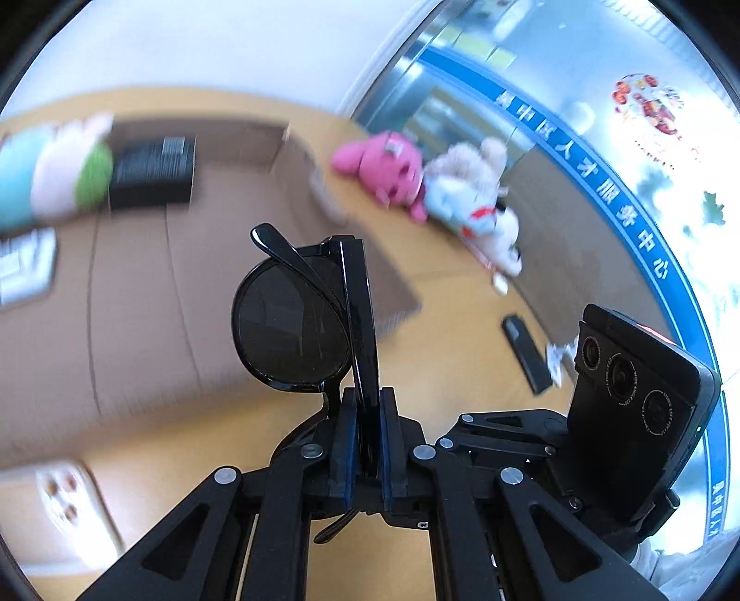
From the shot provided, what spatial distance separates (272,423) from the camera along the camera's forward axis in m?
0.209

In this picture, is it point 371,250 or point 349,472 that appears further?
point 371,250

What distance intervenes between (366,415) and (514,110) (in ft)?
2.952

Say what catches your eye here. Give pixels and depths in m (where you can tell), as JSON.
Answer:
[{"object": "white phone case", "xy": [70, 509]}, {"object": "pastel plush toy", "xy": [51, 180]}, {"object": "desk", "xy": [444, 370], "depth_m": 0.360}, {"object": "black carton", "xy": [153, 171], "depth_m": 0.202}, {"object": "open cardboard box", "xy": [139, 287], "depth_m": 0.189}]

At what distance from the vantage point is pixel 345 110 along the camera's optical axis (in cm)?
86.9

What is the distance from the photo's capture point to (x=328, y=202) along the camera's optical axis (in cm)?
29.2

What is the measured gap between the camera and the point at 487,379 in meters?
0.404

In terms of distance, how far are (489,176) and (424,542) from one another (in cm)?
73.8

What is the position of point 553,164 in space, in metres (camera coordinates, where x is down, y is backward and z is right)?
(-0.414, -0.563, 0.488)

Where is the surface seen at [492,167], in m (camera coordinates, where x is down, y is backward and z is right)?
(-0.389, -0.610, 0.311)

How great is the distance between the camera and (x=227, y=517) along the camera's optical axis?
4.9 centimetres

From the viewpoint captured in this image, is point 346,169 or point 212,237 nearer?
point 212,237

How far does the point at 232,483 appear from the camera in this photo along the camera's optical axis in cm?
6.0

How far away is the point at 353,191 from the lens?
0.508 meters

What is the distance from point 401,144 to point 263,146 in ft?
0.859

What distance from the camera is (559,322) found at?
653 mm

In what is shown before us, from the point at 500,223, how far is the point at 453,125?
0.440m

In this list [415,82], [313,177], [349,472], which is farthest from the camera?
[415,82]
